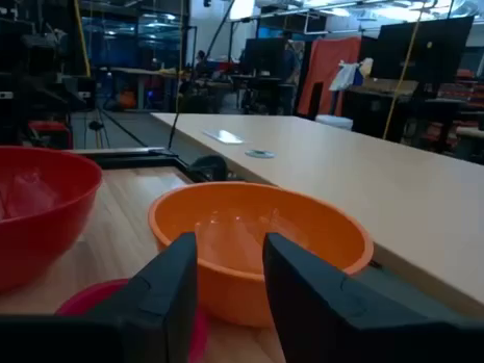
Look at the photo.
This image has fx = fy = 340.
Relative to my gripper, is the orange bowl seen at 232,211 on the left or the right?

Right

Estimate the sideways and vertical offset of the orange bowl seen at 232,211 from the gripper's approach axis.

Right by 1 inch, down by 5 inches

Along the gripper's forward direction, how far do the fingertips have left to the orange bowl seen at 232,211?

12 inches

